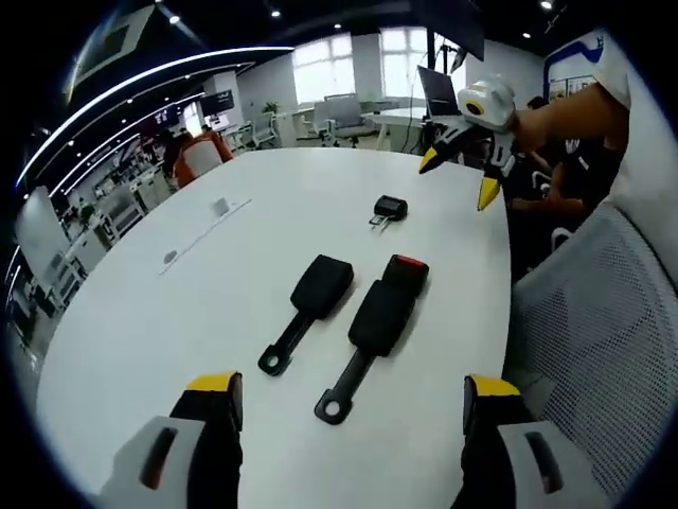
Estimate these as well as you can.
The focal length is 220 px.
the spot at (317,97) depth value = 380.3 cm
nearer to lens (the spot at (415,298) / the spot at (372,141)) = the spot at (415,298)
sensor-to-spot at (204,214) distance = 47.1 cm
the spot at (259,325) distance to camera = 24.2 cm
farther target (the spot at (430,439), the spot at (176,320)) = the spot at (176,320)
point-to-point distance the spot at (204,214)–the spot at (430,439) = 61.6 cm
dist the spot at (415,298) to the spot at (176,320) = 32.3 cm
